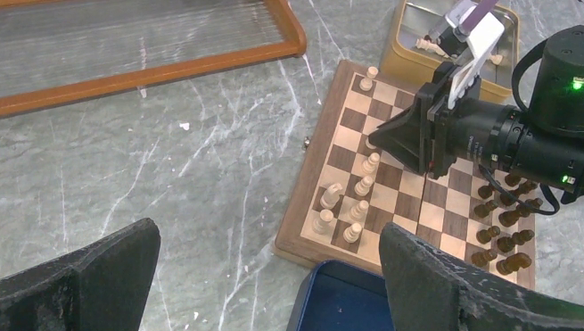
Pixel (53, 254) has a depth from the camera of 36.9cm.
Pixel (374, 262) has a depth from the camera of 40.2cm.
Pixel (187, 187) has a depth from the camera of 43.1cm.
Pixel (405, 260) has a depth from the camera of 11.7cm.
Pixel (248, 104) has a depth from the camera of 50.3cm.
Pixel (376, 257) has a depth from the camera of 40.5cm.
